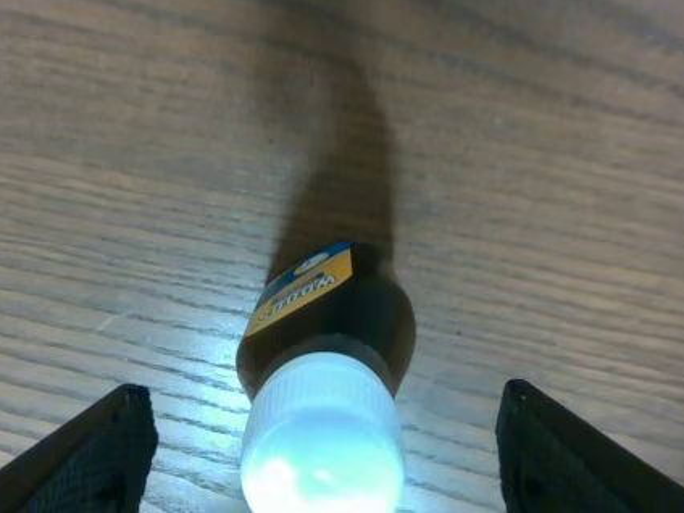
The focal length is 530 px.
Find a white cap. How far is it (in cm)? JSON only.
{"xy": [320, 463], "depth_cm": 9.1}
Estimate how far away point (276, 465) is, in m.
0.092
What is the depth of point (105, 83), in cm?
19.2
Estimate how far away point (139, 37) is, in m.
0.190
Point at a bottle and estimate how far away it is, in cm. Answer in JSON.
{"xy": [337, 429], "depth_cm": 9.2}
